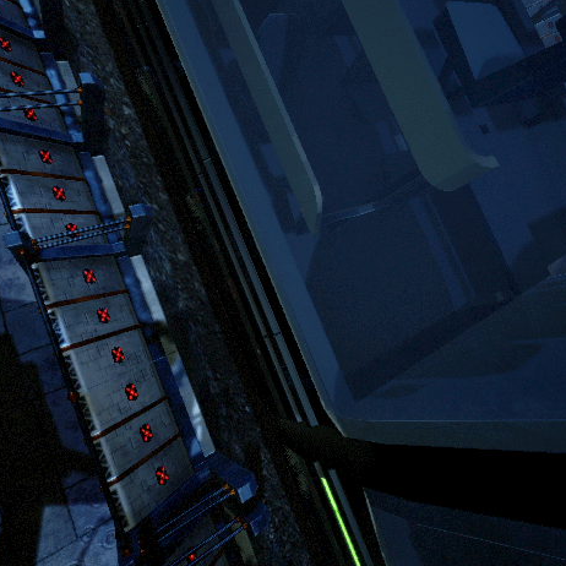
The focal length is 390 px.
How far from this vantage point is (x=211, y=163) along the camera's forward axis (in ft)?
10.1

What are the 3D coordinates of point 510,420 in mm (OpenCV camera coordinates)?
(937, 561, 1607)

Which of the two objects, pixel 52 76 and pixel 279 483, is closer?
pixel 52 76

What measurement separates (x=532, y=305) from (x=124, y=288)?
366 cm

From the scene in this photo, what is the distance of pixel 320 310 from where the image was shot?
140 inches

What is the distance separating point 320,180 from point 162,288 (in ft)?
7.69

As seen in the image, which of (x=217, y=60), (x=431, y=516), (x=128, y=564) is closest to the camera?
(x=431, y=516)

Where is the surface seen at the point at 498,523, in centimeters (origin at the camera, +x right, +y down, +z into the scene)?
(97, 108, 181)

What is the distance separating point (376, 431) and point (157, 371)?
2515mm

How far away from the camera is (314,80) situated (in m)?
4.12

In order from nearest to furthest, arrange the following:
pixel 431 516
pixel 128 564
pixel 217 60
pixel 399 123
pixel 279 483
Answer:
pixel 399 123
pixel 431 516
pixel 128 564
pixel 217 60
pixel 279 483

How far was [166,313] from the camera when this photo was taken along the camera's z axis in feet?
14.8

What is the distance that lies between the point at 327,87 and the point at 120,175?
8.75 ft

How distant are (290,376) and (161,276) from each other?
2.44 metres

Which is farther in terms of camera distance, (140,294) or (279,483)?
(279,483)

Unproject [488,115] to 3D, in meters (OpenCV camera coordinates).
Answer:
(1.33, -1.09, 2.39)

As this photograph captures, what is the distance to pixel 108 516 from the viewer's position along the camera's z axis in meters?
3.81

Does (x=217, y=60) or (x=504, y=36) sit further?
(x=217, y=60)

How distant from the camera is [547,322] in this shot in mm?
2532

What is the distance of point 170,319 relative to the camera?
4.58 meters

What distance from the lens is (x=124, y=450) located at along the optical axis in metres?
3.37

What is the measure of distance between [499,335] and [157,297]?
3.29 meters

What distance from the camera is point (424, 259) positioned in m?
4.20
